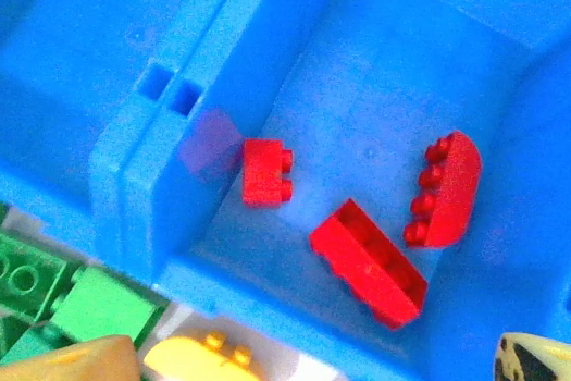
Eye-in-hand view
Prompt: How far must the end effector travel sideways and vertically to aim directly at the blue tray at <140, 184>?
1) right: 0.053 m and up: 0.018 m 2) left: 0.053 m and up: 0.018 m
Response: 2

Prompt: Compute the distance along the gripper's forward axis from the finger tips to the blue tray at <140, 184>.
1) 0.050 m 2) 0.172 m 3) 0.093 m
Response: 1

